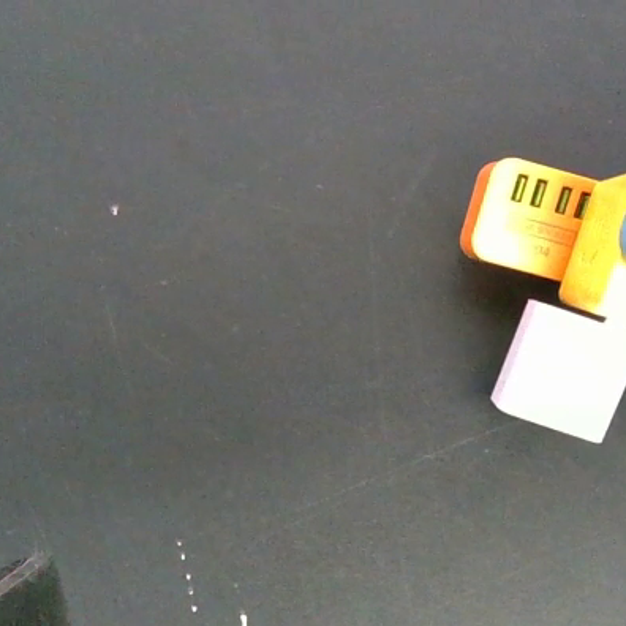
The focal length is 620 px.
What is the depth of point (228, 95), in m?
0.34
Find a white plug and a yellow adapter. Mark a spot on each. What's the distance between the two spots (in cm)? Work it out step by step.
White plug: pixel (568, 367), depth ~ 26.7 cm
Yellow adapter: pixel (525, 209), depth ~ 28.1 cm
Offset in the image plane ~ 7.3 cm
Depth offset = 28.1 - 26.7 = 1.4 cm
Straight-line distance = sqrt(offset in the image plane**2 + depth offset**2) = sqrt(7.3**2 + 1.4**2) = 7.4 cm
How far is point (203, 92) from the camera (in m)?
0.34
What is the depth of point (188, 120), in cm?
33.4
